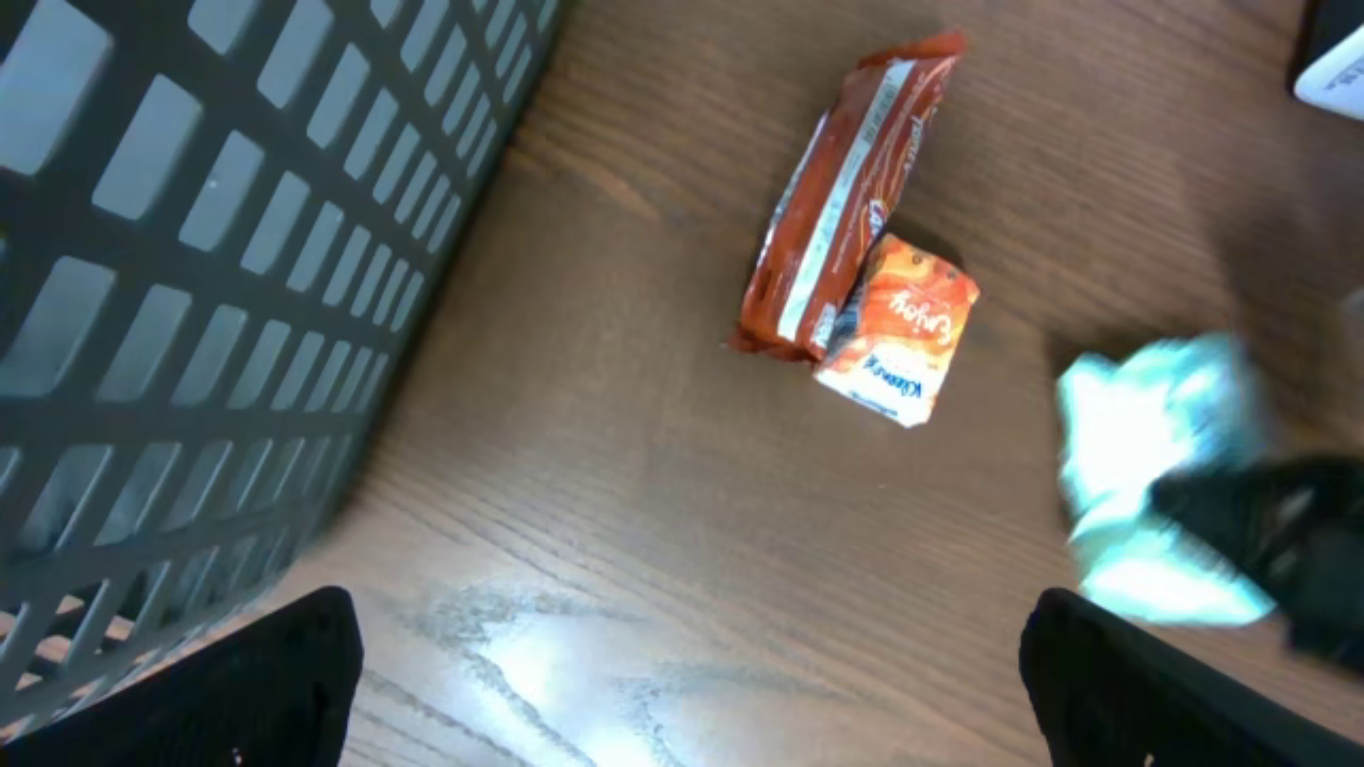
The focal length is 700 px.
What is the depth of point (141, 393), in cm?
14.9
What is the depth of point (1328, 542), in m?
0.220
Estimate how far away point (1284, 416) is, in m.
0.340
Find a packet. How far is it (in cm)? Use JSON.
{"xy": [902, 320], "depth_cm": 30.4}
